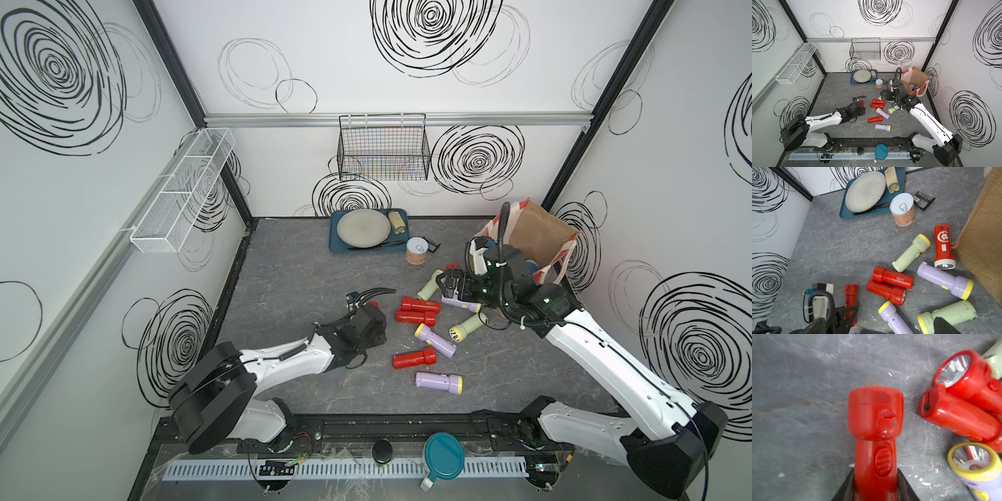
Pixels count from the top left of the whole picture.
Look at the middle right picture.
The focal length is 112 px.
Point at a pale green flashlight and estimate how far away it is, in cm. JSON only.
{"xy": [952, 314], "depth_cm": 24.8}
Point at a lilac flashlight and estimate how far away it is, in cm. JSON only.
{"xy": [898, 327], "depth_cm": 28.2}
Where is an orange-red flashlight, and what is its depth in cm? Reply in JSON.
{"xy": [943, 248], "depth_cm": 29.0}
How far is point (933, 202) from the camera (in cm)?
37.9
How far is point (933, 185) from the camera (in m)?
0.398
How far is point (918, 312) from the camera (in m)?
0.306
